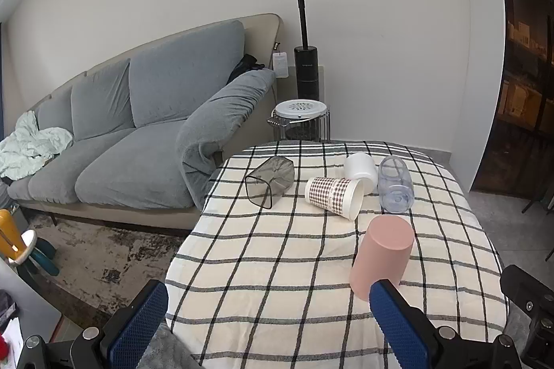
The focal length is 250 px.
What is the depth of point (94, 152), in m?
1.077
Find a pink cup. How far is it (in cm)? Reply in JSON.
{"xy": [383, 257], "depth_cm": 24.8}
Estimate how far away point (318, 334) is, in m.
0.278
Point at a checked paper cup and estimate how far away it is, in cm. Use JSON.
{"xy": [341, 196], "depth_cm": 39.2}
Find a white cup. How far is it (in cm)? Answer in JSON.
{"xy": [358, 165], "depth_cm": 44.2}
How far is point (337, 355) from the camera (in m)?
0.254
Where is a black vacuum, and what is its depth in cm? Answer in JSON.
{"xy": [305, 54], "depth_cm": 94.7}
